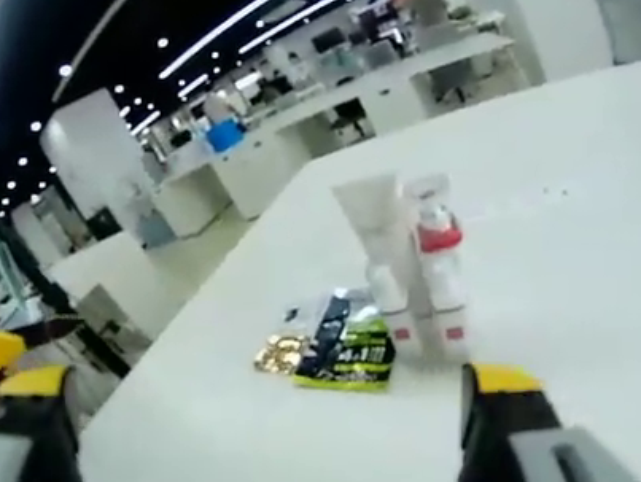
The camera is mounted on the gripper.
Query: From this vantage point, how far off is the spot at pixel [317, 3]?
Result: 4.60 m.
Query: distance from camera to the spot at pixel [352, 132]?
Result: 3.36 m.
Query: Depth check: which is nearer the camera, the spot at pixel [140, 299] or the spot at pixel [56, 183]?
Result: The spot at pixel [140, 299].
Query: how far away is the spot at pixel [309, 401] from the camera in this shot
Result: 0.33 m.
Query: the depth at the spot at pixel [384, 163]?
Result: 0.82 m.
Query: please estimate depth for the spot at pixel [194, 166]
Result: 3.08 m.
